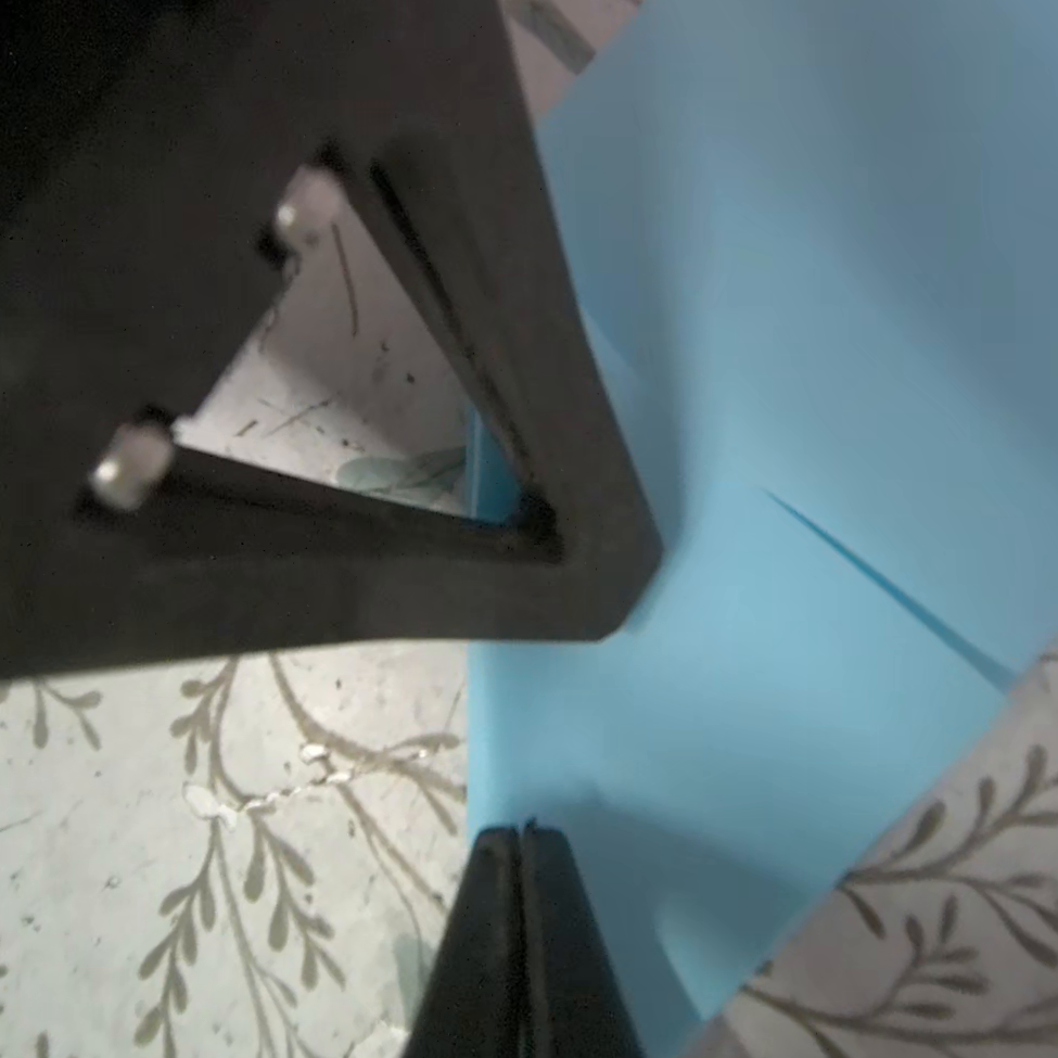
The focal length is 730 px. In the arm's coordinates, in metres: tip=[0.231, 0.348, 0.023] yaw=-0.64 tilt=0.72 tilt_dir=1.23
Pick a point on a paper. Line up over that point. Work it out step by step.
Paper: pixel (1040, 109)
Where the gripper would land: (529, 856)
Gap right in the image: about 0.074 m
Gap up in the image: about 0.094 m
Image right, in the arm's axes = (cos(yaw), sin(yaw)) = (cos(-0.64), sin(-0.64)) = (0.802, -0.597)
Image up, in the arm's axes = (-sin(yaw), cos(yaw)) = (0.597, 0.802)
Move = gap right * image right + gap up * image up = 0.074 * (0.802, -0.597) + 0.094 * (0.597, 0.802) = (0.115, 0.031) m
New position = tip + move = (0.231, 0.348) + (0.115, 0.031) = (0.346, 0.379) m
Length of the move = sqrt(0.115^2 + 0.031^2) = 0.119 m
Lined up already (within 0.02 m)? 0.119 >= 0.02, so no
